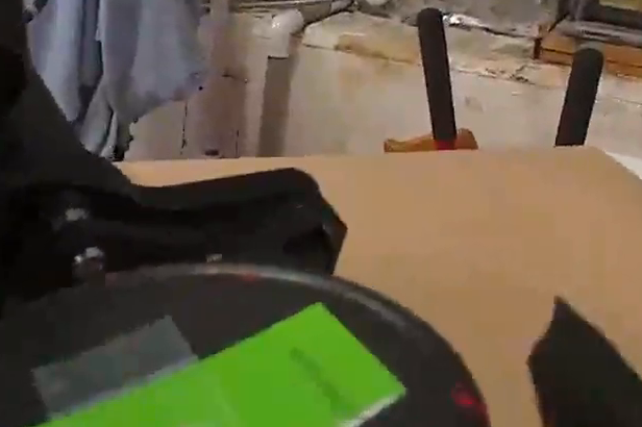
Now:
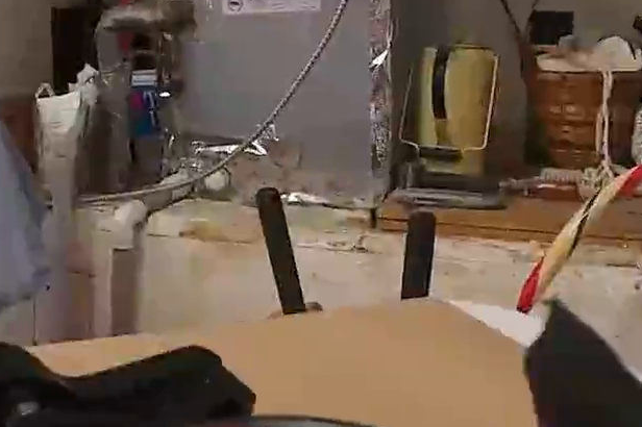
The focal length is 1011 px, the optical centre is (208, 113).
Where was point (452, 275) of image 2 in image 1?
[613, 116]
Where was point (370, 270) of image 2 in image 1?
[527, 101]
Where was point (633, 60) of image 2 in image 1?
out of view
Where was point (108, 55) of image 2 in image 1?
out of view
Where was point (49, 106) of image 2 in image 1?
out of view
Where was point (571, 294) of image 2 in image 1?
out of view
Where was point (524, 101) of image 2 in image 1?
out of view
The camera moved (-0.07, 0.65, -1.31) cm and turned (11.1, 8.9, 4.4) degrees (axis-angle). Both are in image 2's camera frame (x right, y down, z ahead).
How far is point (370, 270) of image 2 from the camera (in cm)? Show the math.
In image 1: (527, 101)
Lens distortion: small
Corrected for the turn = (527, 101) rotated by (-11.1, -8.9, -4.4) degrees = (370, 278)
Parallax in y = 278 - 270 = 8 px, too small to triangulate
Estimated depth ≈ 126.9 cm
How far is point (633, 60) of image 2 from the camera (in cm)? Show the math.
In image 1: out of view, so can't triangulate
Estimated depth ≈ 147.8 cm
